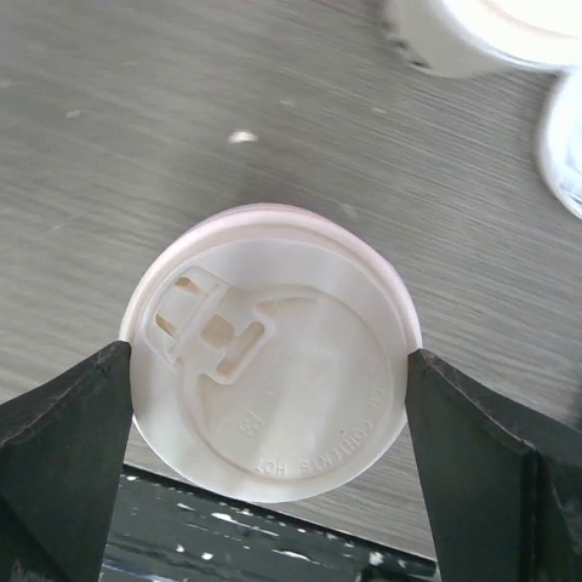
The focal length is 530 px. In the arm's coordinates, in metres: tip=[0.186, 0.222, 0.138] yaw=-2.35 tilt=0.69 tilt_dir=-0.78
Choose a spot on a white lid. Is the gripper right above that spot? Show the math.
White lid: at (270, 324)
Spot straight below the gripper: (270, 361)
Error right in the picture ≈ 0.001 m
Error up in the picture ≈ 0.012 m
Picture right, in the arm's axes = (cos(yaw), sin(yaw)) = (cos(-2.35), sin(-2.35)) = (-0.703, -0.711)
Picture up, in the arm's axes = (-sin(yaw), cos(yaw)) = (0.711, -0.703)
Move = error right × picture right + error up × picture up = 0.001 × (-0.703, -0.711) + 0.012 × (0.711, -0.703) = (0.008, -0.009) m
New position = tip + move = (0.186, 0.222) + (0.008, -0.009) = (0.194, 0.213) m
Length of the move = √(0.008² + (-0.009)²) = 0.012 m
Lined up (within 0.02 m)? 0.012 < 0.02, so yes
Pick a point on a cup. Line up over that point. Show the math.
Cup: at (456, 36)
Spot straight below the gripper: (270, 361)
Error right in the picture ≈ 0.056 m
Error up in the picture ≈ 0.094 m
Picture right, in the arm's axes = (cos(yaw), sin(yaw)) = (cos(-2.35), sin(-2.35)) = (-0.703, -0.711)
Picture up, in the arm's axes = (-sin(yaw), cos(yaw)) = (0.711, -0.703)
Move = error right × picture right + error up × picture up = 0.056 × (-0.703, -0.711) + 0.094 × (0.711, -0.703) = (0.027, -0.106) m
New position = tip + move = (0.186, 0.222) + (0.027, -0.106) = (0.213, 0.116) m
Length of the move = √(0.027² + (-0.106)²) = 0.109 m
Already lined up (within 0.02 m)? 0.109 ≥ 0.02, so no
